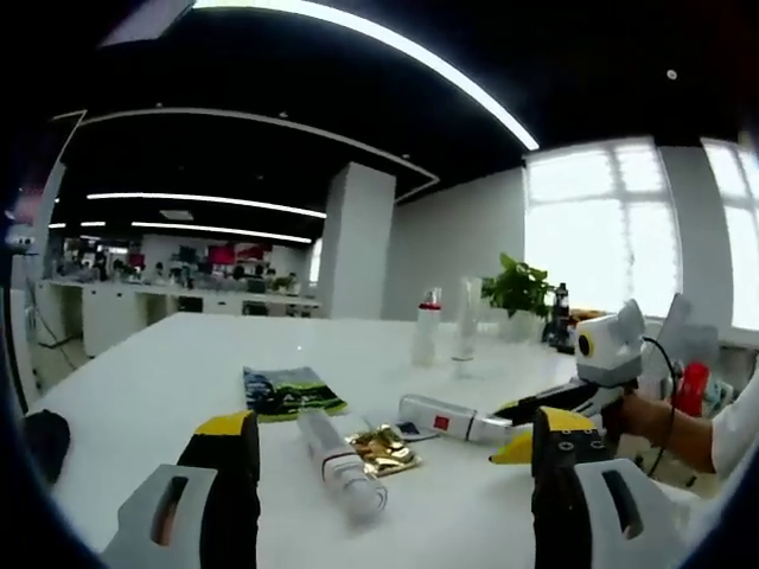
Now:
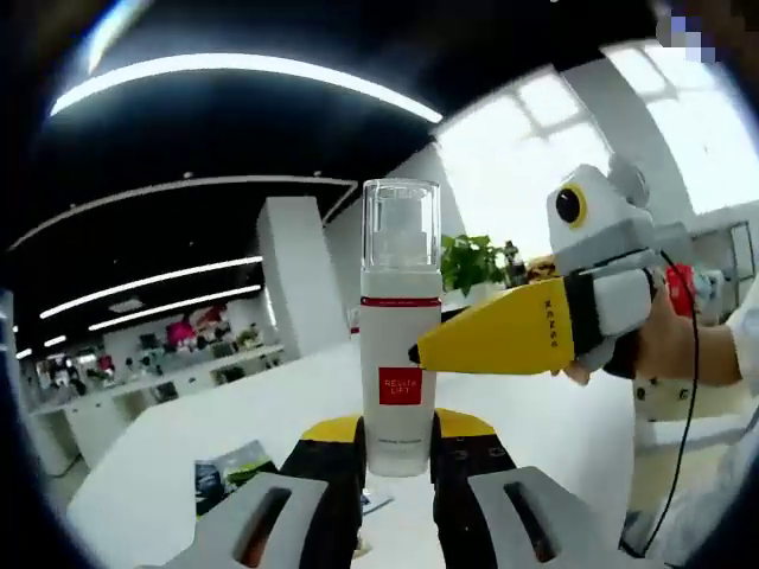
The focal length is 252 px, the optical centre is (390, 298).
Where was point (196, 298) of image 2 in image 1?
[246, 230]
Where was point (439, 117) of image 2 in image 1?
[535, 146]
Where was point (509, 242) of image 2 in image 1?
[563, 284]
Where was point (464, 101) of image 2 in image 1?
[562, 139]
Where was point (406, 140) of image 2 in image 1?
[497, 155]
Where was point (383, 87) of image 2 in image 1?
[493, 99]
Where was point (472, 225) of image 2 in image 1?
[532, 258]
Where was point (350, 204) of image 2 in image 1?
[425, 195]
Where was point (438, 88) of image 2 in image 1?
[542, 118]
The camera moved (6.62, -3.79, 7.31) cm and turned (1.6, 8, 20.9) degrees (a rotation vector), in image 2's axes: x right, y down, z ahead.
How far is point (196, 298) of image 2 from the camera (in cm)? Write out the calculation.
Match in image 1: (246, 230)
Lens distortion: too large to triangulate
Estimated depth ≈ 389.0 cm
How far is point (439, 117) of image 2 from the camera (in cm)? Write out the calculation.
Match in image 1: (535, 146)
Lens distortion: too large to triangulate
Estimated depth ≈ 198.6 cm
